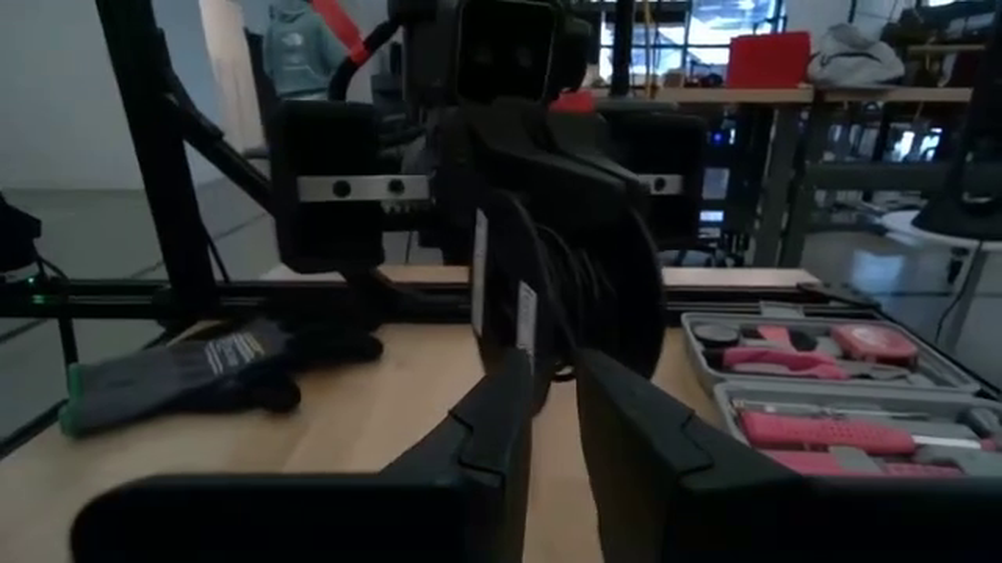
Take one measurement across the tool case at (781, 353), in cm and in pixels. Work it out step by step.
True span ≈ 21.2 cm
Opposite edges: (689, 353), (939, 354)
Apparent span = sqrt((939 - 689)^2 + (354 - 353)^2) = 250 px
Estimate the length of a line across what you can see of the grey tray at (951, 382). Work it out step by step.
True span ≈ 21.2 cm
Opposite edges: (689, 353), (939, 354)
Apparent span = sqrt((939 - 689)^2 + (354 - 353)^2) = 250 px
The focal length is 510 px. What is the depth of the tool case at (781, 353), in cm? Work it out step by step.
Distance from the camera = focal length * true span / apparent span = 510 * 21.2 / 250 = 43.2 cm
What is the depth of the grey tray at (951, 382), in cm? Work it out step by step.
Distance from the camera = focal length * true span / apparent span = 510 * 21.2 / 250 = 43.2 cm
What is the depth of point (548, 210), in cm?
15.8
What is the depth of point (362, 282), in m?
0.546
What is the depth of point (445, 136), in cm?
18.6
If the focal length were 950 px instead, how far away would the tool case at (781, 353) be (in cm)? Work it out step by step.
Distance from the camera = focal length * true span / apparent span = 950 * 21.2 / 250 = 80.6 cm
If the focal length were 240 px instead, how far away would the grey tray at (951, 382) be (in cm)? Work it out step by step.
Distance from the camera = focal length * true span / apparent span = 240 * 21.2 / 250 = 20.4 cm
